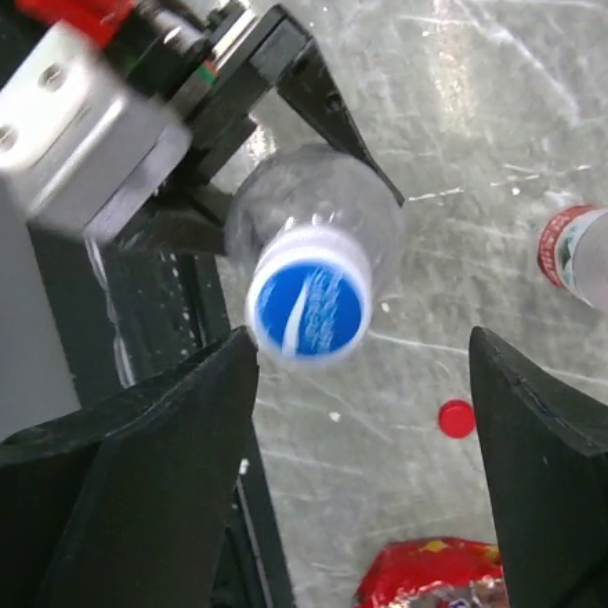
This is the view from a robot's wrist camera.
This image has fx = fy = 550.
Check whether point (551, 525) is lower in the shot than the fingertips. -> yes
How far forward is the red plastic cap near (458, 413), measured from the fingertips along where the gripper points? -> 12.2 cm
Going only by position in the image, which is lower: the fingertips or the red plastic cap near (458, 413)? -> the red plastic cap near (458, 413)
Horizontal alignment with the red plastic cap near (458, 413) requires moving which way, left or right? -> right
